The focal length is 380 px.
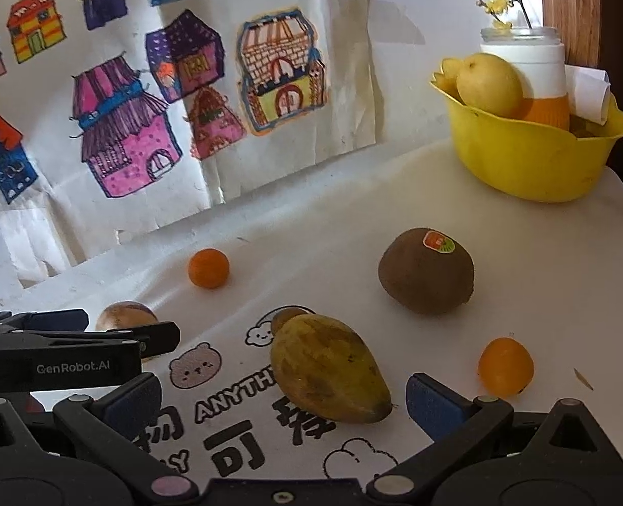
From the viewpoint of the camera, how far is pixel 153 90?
0.254 m

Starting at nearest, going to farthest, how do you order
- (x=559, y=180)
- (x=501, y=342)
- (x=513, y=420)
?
(x=513, y=420) < (x=501, y=342) < (x=559, y=180)

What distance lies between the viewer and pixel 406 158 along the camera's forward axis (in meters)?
0.408

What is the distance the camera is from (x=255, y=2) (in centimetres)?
25.7

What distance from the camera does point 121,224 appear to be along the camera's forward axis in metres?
0.291

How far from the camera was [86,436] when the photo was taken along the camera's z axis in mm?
61

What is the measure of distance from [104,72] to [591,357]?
400 millimetres

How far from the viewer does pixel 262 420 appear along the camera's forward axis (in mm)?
211

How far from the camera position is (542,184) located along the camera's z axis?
0.293m

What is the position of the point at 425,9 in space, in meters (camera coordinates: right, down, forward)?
(0.125, -0.261, 0.332)

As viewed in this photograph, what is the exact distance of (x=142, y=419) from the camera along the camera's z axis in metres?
0.101

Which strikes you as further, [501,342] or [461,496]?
[501,342]

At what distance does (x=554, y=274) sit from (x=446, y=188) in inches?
5.49

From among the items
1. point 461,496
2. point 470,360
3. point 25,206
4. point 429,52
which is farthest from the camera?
point 429,52

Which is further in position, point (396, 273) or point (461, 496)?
point (396, 273)

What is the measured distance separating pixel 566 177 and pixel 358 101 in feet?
0.691

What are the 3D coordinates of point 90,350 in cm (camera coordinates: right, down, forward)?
(-10.0, 4.3, 14.7)

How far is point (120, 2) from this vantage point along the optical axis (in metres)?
0.203

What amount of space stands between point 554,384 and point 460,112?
0.763 feet

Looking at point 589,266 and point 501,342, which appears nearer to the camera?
point 501,342

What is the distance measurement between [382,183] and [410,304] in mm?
170

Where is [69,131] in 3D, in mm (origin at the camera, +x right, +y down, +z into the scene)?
(-181, -97, 237)

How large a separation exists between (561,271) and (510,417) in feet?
0.794
